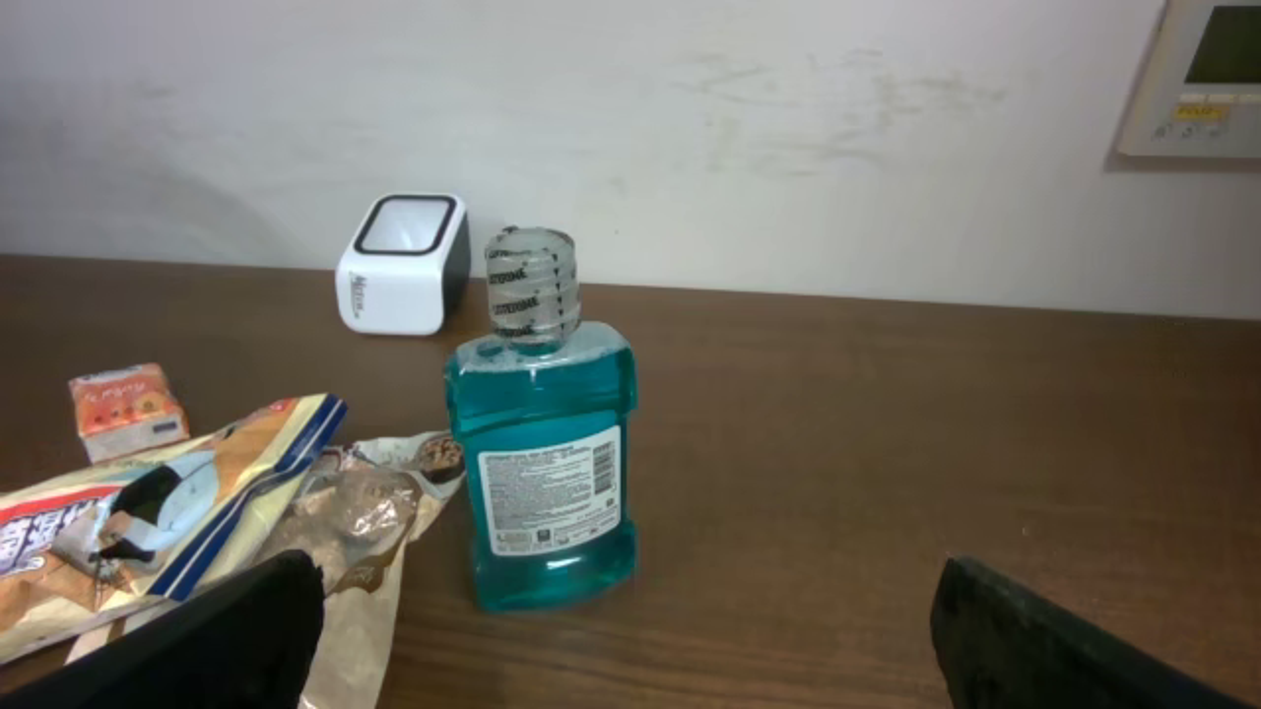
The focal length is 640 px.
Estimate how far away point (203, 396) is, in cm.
45.2
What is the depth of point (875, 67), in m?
0.514
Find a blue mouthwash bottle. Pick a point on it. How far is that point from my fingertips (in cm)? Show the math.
Where the fingertips would meet: pixel (623, 588), depth ≈ 9.5 cm
Blue mouthwash bottle: pixel (540, 377), depth ≈ 23.8 cm
Ahead = object depth − fingertip depth = 23.8 − 9.5 = 14.3 cm
Right of the fingertips ≈ -3.1 cm
Down from the fingertips ≈ -2.6 cm
Total distance = √(ahead² + right² + down²) = √(14.3² + (-3.1)² + (-2.6)²) = 14.9 cm
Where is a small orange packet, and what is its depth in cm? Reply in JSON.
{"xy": [129, 412], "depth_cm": 38.0}
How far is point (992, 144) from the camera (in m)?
0.530
